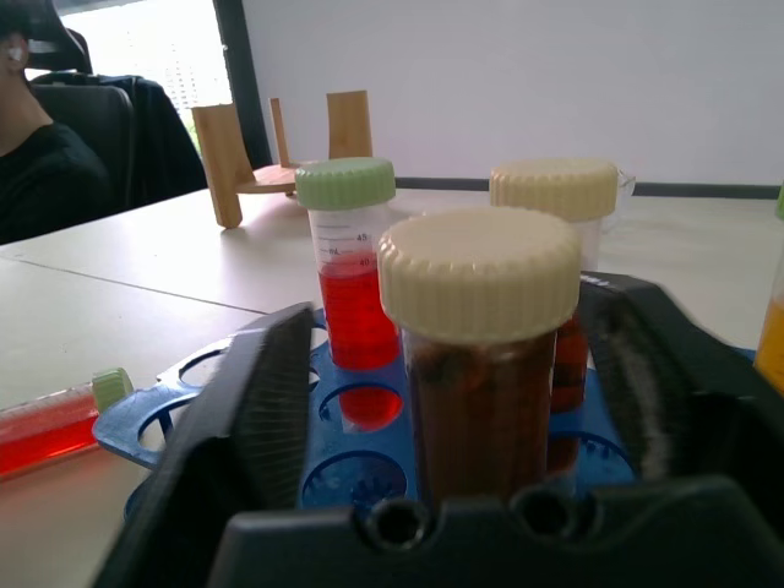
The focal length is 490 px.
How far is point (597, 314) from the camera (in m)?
0.088
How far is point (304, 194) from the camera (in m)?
0.157
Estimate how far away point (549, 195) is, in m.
0.117
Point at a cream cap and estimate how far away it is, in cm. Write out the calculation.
Position in the image: (485, 275)
Edges: (380, 275), (578, 275)
Size in the image = 578 − 380 = 198 px
Physical size ≈ 3.1 cm
Depth = focal length × physical size ÷ size in the image = 490 × 3.1 ÷ 198 = 7.7 cm
